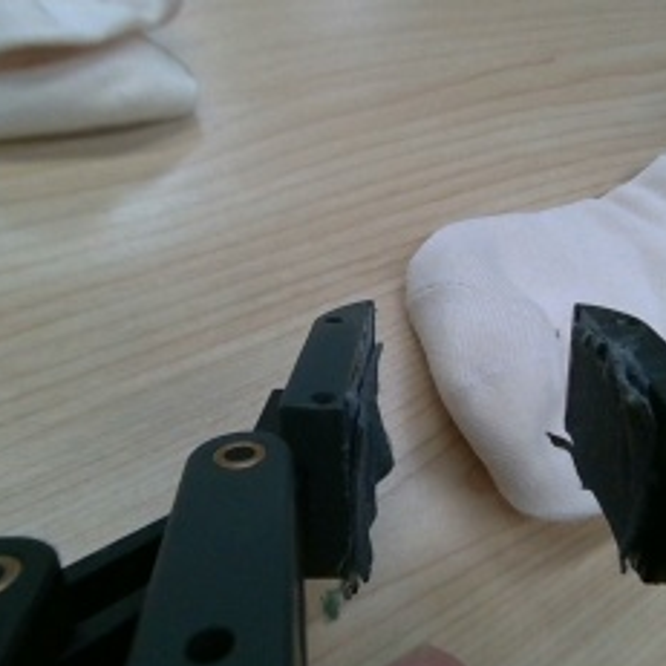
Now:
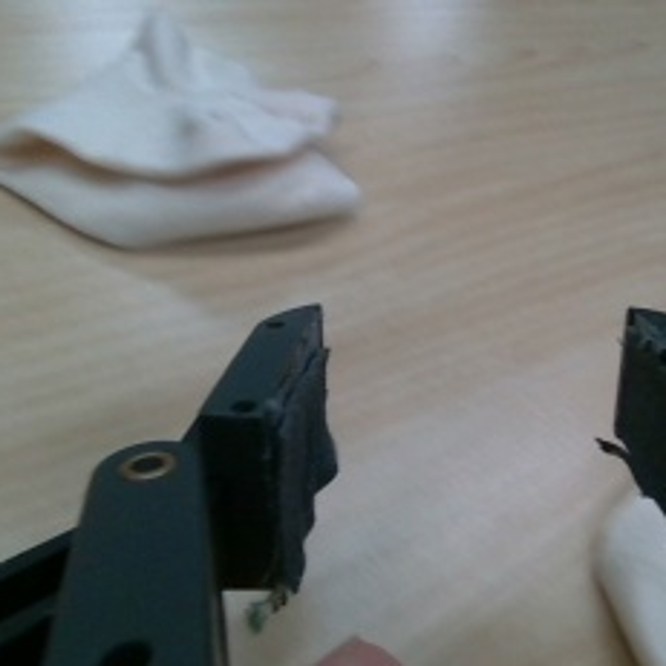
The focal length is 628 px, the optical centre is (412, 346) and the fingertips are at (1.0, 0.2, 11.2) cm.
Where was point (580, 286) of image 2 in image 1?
[448, 197]
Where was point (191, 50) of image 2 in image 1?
out of view
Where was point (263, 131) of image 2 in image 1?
[74, 12]
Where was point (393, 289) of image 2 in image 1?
[235, 200]
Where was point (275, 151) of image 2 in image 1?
[84, 36]
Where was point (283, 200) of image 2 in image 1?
[100, 96]
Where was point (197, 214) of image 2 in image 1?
out of view
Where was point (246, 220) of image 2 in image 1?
[57, 120]
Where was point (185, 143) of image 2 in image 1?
out of view
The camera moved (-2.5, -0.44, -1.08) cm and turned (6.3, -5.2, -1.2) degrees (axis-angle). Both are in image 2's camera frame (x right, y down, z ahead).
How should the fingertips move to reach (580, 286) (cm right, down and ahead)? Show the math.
Match in image 1: (448, 197)
Lens distortion: small
Without the rotation = (448, 197) rotated by (-6.3, 5.2, 1.2) degrees = (507, 269)
Shift in x = 507 − 580 = -73 px
Pixels from centre = 507 − 412 = 95 px
Depth = (focal length × move right − pixels from centre × move ahead) / shift = (628 × (-2.5) − 95 × (-1.08)) / (-73) = (-1570 − (-102.6)) / (-73) = -1467.4 / (-73) = 20.1 cm
Right of the camera = (x − centre x) × depth / focal length = (580 − 412) × 20.1 / 628 = 5.4 cm
Down from the camera = (y − centre y) × depth / focal length = (286 − 346) × 20.1 / 628 = -1.9 cm
Offset = (right, down, depth) − fingertips = (5.4, -1.9, 20.1) − (1.0, 0.2, 11.2) = (4.4, -2.1, 8.9) cm
Would the fingertips close on that exact spot? no
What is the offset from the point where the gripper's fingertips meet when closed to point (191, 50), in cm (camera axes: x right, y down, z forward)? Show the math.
Match in image 1: out of view, so can't triangulate
Depth ≈ 22.1 cm
Right of the camera = (x − centre x) × depth / focal length = (191 − 412) × 22.1 / 628 = -7.8 cm
Down from the camera = (y − centre y) × depth / focal length = (50 − 346) × 22.1 / 628 = -10.4 cm
Offset = (right, down, depth) − fingertips = (-7.8, -10.4, 22.1) − (1.0, 0.2, 11.2) = (-8.8, -10.6, 10.9) cm
Would the fingertips close on that exact spot? no
